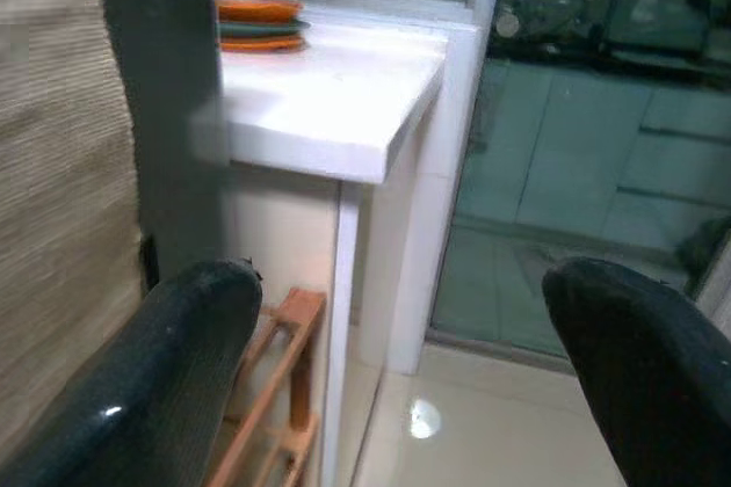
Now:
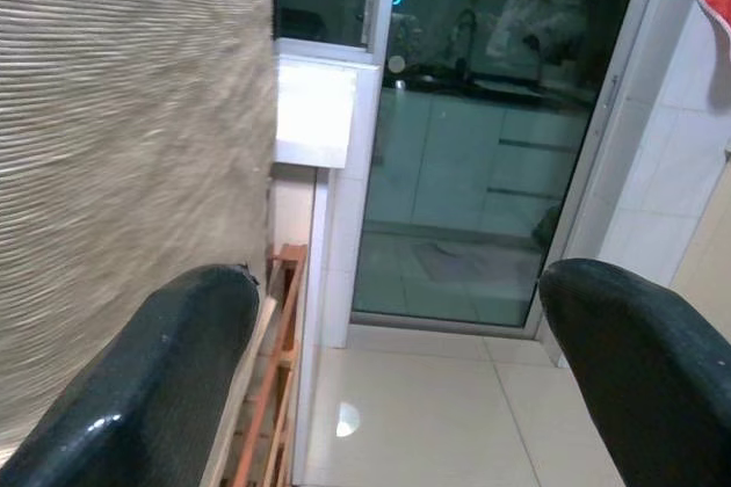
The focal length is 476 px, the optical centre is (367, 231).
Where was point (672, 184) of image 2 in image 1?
out of view
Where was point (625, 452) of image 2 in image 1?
on the gripper
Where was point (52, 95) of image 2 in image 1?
out of view
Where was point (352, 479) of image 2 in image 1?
out of view
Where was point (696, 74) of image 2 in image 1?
out of view
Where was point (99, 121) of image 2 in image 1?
out of view
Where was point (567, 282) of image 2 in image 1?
on the gripper
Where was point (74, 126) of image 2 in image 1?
out of view
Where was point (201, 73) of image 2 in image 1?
out of view
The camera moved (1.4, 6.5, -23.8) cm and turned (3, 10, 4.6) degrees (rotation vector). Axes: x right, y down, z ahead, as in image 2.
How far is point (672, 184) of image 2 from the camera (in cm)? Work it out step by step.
Match in image 1: out of view, so can't triangulate
Estimated depth ≈ 111.4 cm
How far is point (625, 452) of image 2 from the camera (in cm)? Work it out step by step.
Match in image 1: it moves with the camera, so can't triangulate
Estimated depth ≈ 7.5 cm
